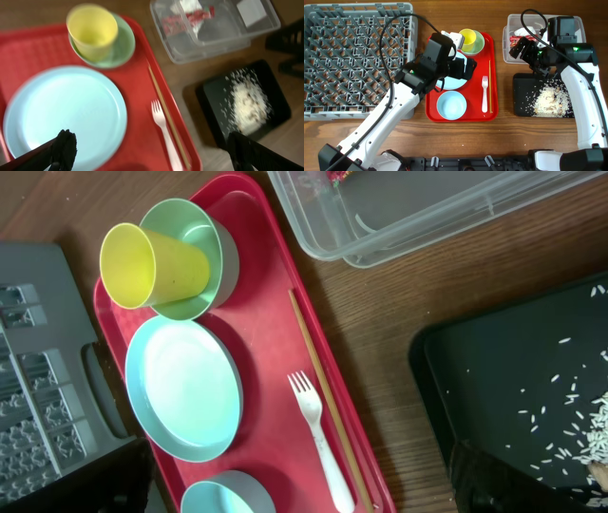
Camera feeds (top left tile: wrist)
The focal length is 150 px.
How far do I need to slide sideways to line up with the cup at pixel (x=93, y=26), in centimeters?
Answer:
Left 10.7 cm.
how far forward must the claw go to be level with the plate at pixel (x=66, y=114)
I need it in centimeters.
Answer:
15.4 cm.
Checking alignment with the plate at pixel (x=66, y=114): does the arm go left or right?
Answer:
Left.
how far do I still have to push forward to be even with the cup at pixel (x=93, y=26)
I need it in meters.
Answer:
0.224 m.
